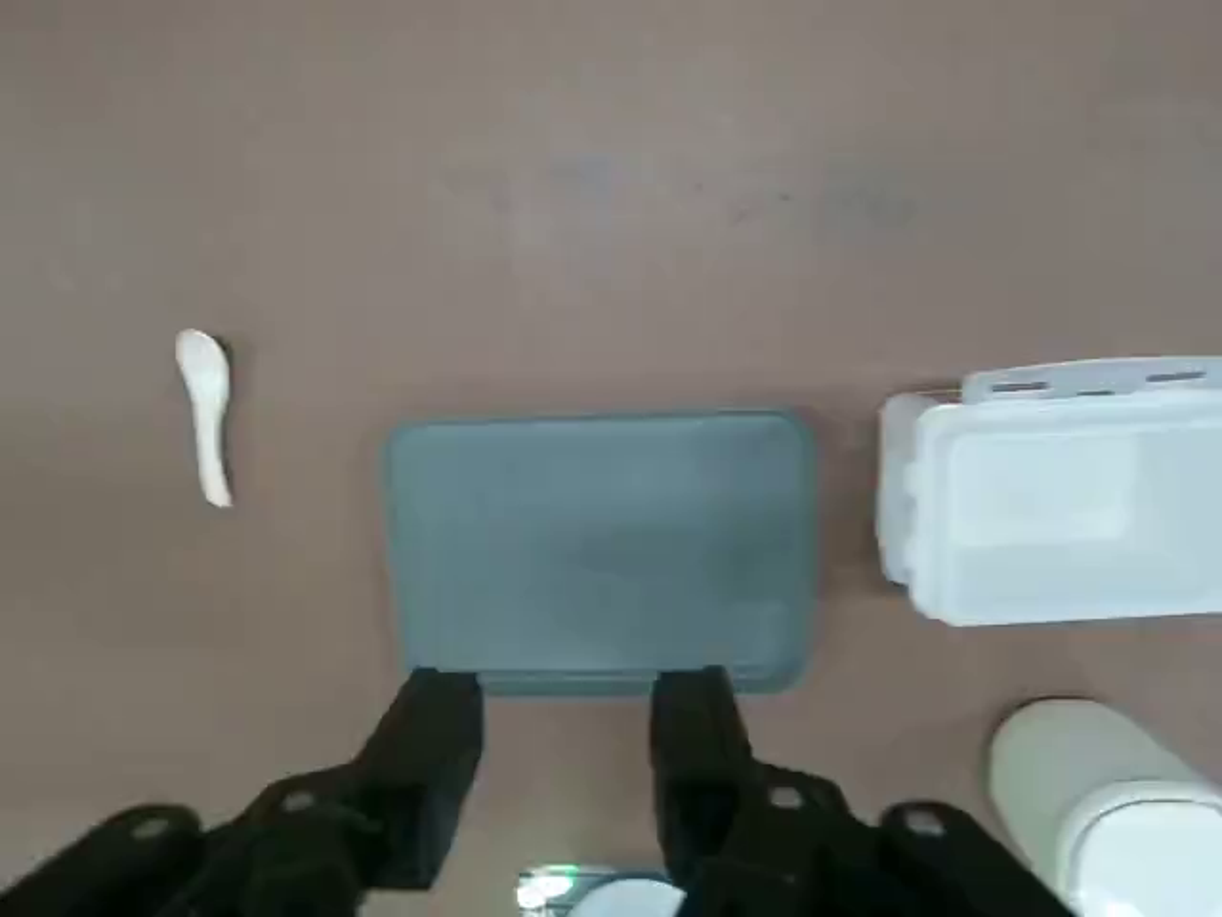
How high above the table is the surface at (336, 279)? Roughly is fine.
roughly 0 mm
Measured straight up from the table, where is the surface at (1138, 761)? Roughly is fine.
roughly 104 mm
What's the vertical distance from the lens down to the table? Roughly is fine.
roughly 590 mm
